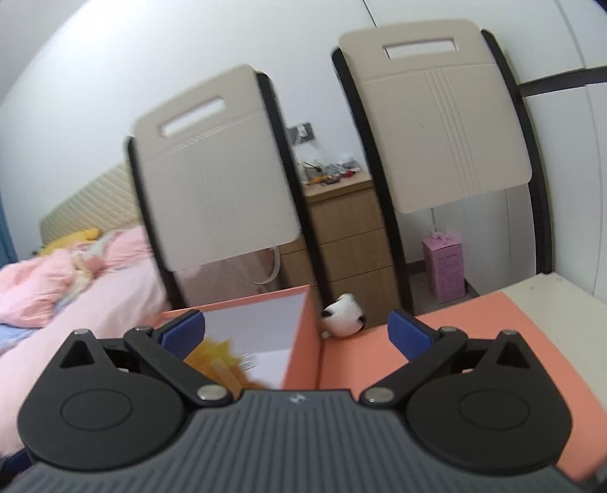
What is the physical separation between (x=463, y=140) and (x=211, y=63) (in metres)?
1.349

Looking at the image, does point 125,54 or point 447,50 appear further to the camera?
point 125,54

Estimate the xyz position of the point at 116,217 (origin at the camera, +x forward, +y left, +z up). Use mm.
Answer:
(1413, 1035, 155)

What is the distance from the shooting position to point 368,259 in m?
0.983

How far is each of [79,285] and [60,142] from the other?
4.797 ft

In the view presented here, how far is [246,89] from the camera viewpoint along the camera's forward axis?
1.482 ft

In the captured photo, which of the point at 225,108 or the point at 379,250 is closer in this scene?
the point at 225,108

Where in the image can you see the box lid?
(474, 319)

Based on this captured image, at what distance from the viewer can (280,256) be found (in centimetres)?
101.4

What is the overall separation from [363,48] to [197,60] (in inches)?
48.79

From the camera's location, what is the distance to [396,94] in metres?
0.407

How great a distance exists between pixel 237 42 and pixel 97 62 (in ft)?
3.499

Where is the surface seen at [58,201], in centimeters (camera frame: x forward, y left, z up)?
(157.8, 179.4, 32.3)

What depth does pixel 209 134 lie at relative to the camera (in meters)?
0.482

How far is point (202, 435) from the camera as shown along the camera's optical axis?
0.044m

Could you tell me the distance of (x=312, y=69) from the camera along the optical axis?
119.2cm

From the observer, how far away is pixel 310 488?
0.109 feet

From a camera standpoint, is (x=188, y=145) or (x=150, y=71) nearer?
(x=188, y=145)
